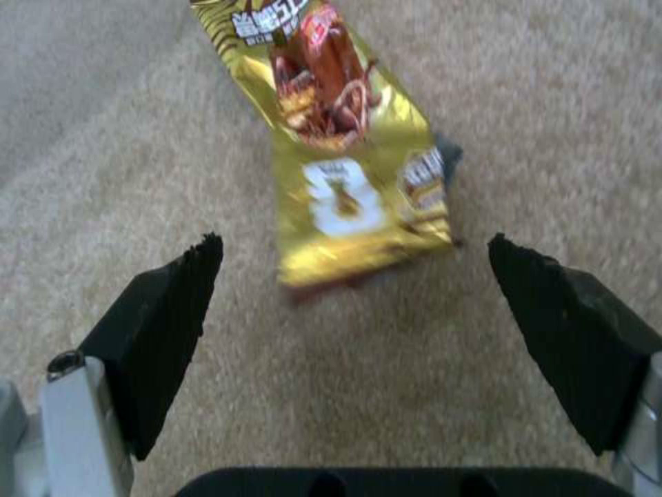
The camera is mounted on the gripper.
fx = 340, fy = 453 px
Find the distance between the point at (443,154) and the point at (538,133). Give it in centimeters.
About 3.7 centimeters.
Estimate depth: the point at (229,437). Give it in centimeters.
About 12.9 centimeters.
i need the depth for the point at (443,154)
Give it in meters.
About 0.143 meters.
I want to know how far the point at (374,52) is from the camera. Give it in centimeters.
About 17.7 centimeters.
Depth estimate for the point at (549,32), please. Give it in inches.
About 5.9 inches.
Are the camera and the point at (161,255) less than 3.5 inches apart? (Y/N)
N.
